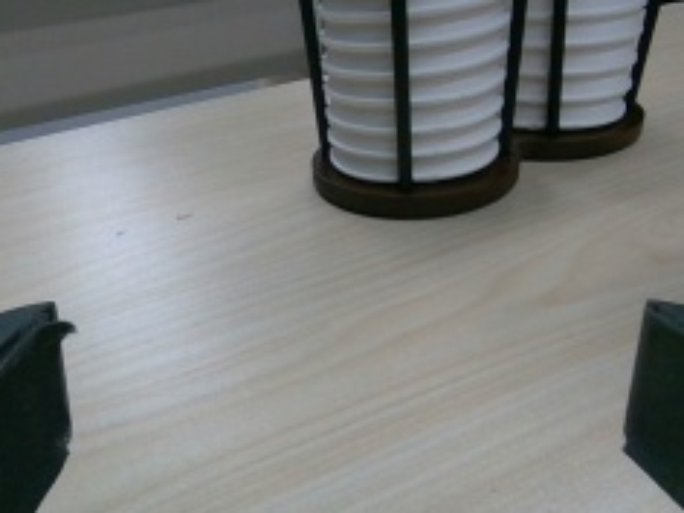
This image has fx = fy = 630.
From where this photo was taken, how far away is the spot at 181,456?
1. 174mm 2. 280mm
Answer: 1
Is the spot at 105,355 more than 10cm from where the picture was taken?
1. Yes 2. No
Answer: 1
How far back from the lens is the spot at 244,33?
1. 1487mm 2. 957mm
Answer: 1
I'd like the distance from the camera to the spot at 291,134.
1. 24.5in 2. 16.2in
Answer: 2
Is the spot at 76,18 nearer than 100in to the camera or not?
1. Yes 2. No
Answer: 1
